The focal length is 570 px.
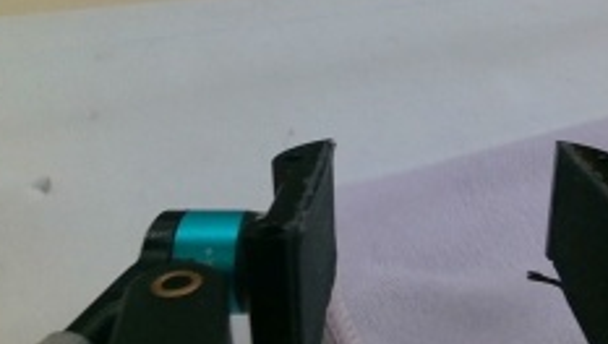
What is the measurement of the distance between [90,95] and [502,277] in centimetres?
16.4

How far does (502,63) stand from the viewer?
25.6 cm

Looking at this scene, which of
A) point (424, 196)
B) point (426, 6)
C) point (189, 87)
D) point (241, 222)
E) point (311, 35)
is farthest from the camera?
point (426, 6)

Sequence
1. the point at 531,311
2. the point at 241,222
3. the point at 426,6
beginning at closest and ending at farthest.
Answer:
the point at 241,222
the point at 531,311
the point at 426,6

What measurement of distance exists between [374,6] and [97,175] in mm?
152

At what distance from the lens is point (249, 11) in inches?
10.42

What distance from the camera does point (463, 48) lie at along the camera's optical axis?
26.1cm

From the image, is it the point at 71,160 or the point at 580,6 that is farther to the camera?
the point at 580,6

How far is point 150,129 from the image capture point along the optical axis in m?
0.216

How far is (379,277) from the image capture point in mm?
182

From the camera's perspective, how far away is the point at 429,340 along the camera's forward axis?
0.170 m

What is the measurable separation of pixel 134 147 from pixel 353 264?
0.088 m

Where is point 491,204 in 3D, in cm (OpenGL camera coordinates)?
(7.0, -1.2, -20.3)

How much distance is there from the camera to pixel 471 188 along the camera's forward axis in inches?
8.17

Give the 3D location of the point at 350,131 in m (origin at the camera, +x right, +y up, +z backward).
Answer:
(0.019, 0.016, -0.222)

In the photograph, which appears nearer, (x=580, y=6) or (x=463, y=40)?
(x=463, y=40)

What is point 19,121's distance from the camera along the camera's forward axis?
0.705ft

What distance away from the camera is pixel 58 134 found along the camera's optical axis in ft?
0.695

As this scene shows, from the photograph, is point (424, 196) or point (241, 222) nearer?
point (241, 222)

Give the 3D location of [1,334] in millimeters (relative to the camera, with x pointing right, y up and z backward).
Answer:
(-80, -44, -166)

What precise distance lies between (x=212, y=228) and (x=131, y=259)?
0.351 feet

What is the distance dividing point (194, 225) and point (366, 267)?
0.354 feet

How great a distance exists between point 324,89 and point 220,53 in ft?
0.154
